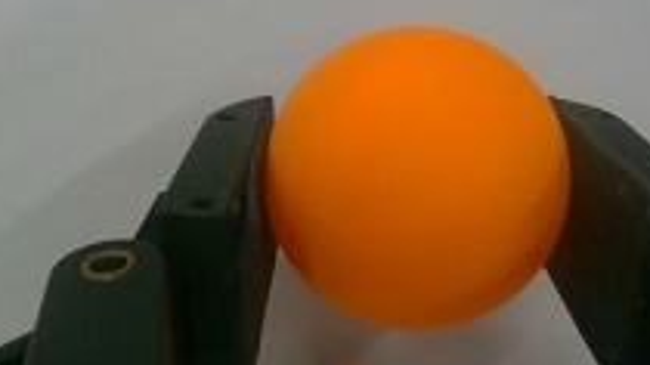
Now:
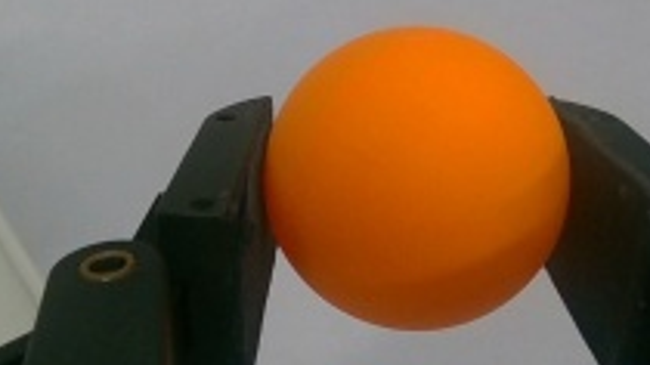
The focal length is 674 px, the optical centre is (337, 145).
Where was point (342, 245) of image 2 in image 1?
moved
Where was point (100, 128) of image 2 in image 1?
out of view
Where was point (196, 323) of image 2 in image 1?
on the gripper
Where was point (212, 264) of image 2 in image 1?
on the gripper
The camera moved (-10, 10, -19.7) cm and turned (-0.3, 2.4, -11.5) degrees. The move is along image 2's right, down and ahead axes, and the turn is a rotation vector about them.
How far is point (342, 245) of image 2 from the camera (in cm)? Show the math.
Same point in image 1: it moved, so can't triangulate
Depth by eye ~ 8.2 cm
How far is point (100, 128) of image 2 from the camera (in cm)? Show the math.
Same point in image 1: out of view, so can't triangulate
Depth by eye ~ 24.0 cm
